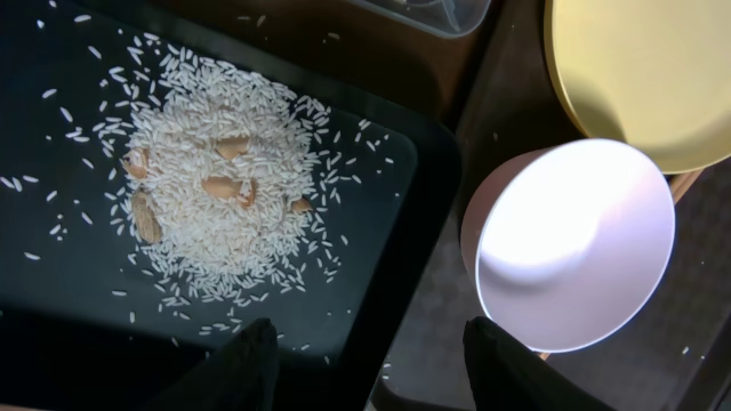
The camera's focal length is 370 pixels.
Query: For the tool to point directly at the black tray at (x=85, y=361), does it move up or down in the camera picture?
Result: Down
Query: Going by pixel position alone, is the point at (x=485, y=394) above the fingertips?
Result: No
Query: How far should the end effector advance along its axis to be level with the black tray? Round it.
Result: 7 cm
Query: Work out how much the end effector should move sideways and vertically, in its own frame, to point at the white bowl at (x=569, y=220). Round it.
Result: Right 13 cm, down 4 cm
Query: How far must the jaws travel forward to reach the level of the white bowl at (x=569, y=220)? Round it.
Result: 14 cm
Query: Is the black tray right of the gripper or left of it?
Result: Left
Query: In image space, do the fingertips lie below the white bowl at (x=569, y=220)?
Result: Yes
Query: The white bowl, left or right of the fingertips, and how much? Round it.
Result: Right 13 cm
